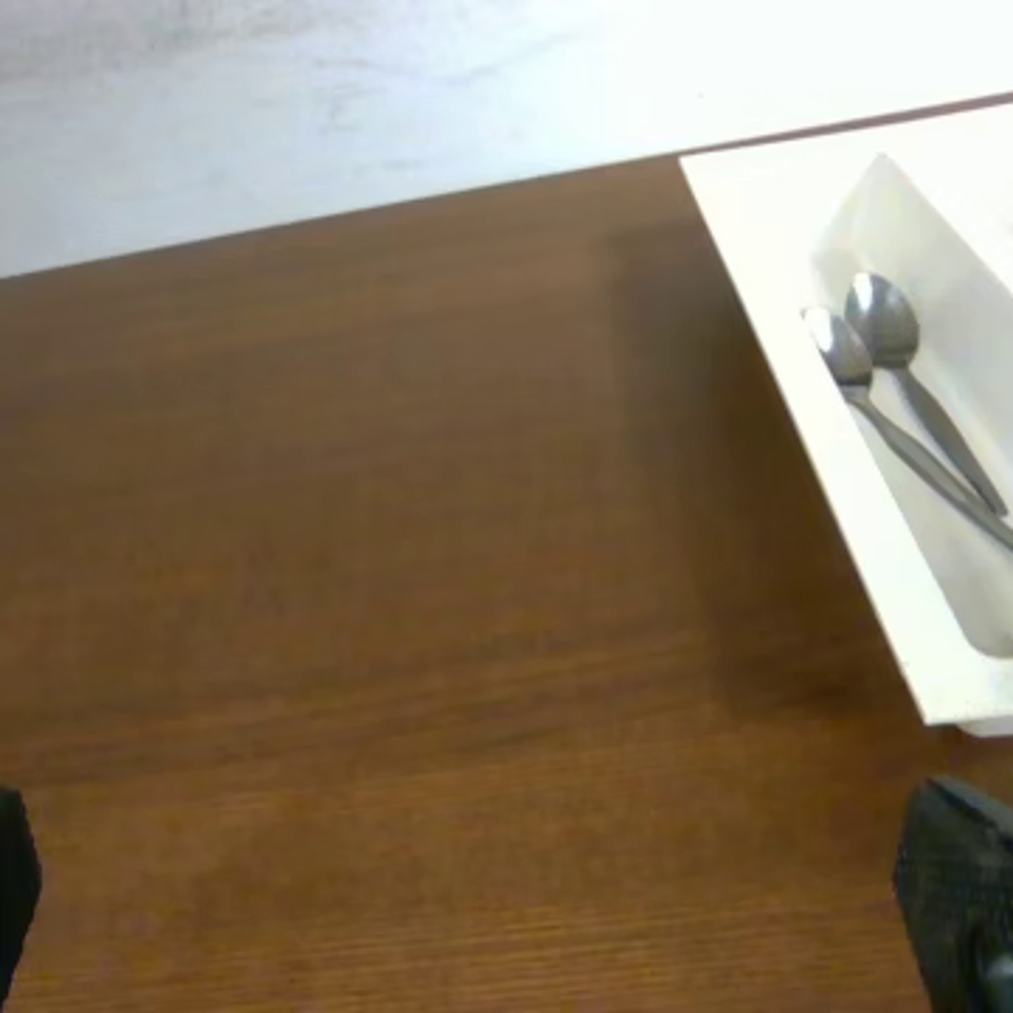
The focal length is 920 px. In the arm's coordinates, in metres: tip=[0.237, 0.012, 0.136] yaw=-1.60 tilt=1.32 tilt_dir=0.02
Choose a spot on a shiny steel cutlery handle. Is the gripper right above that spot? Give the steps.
Shiny steel cutlery handle: pixel (904, 446)
Going straight down, the gripper lands: below the picture
Gap right in the picture ≈ 0.139 m
Gap up in the picture ≈ 0.224 m
Picture right, in the arm's axes = (cos(yaw), sin(yaw)) = (cos(-1.60), sin(-1.60)) = (-0.029, -1.000)
Picture up, in the arm's axes = (-sin(yaw), cos(yaw)) = (1.000, -0.029)
Move = gap right × picture right + gap up × picture up = 0.139 × (-0.029, -1.000) + 0.224 × (1.000, -0.029) = (0.220, -0.145) m
Target = tip + move = (0.237, 0.012) + (0.220, -0.145) = (0.457, -0.133) m
Distance to move = √(0.220² + (-0.145)²) = 0.263 m
Lined up (within 0.02 m)? 0.263 ≥ 0.02, so no
